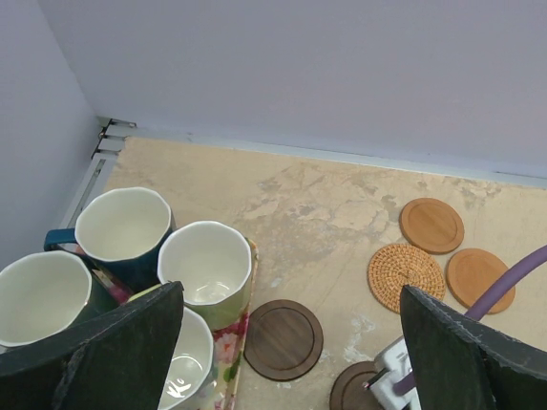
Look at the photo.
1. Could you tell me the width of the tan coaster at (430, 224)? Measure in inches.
Around 3.5 inches
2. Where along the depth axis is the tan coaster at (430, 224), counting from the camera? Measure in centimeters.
Around 51.4 centimeters
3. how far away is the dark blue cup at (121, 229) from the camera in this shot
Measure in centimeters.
Around 37.1 centimeters
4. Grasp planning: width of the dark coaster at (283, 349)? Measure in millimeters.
Around 83 millimeters
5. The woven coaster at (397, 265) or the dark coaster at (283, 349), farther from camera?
The woven coaster
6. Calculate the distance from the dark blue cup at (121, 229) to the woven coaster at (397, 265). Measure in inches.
Around 12.6 inches
